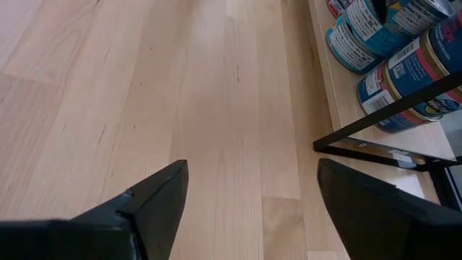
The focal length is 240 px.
On the wrist cam picture, the tin near (377, 93) is away from where the fingers aim, vertically, by 0.4 centimetres up.
Projected onto the approach axis, the distance from the fingertips to the tin near (377, 93) comes to 15.5 centimetres.
To center on the tin near (377, 93), the arm must translate right.
